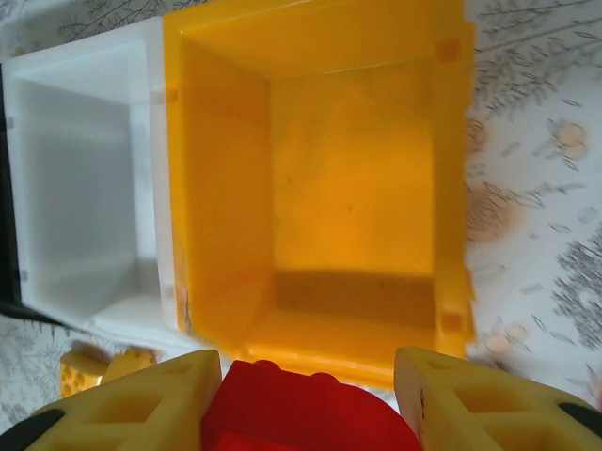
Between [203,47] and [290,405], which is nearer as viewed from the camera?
[290,405]

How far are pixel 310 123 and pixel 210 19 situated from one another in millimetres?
83

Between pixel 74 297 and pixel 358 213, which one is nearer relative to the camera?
pixel 358 213

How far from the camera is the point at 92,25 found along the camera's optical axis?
28.2 centimetres

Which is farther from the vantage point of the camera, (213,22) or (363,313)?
(363,313)

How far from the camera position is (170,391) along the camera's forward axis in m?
0.07

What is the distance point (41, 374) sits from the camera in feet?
1.16

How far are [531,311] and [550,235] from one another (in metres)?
0.04

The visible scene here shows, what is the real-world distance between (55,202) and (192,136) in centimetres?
12.7

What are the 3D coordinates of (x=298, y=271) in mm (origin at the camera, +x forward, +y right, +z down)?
(226, -3, 28)

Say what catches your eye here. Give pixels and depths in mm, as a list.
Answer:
- red brick (301, 418): 76 mm

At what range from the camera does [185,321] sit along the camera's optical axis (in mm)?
167

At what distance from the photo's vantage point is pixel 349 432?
76 millimetres

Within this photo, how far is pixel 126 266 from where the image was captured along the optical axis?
273 mm

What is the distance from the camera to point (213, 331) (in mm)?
177

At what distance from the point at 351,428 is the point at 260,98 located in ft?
0.59

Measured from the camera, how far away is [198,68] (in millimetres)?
165

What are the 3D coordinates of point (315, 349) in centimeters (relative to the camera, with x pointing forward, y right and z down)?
(18.2, 0.6, 6.2)
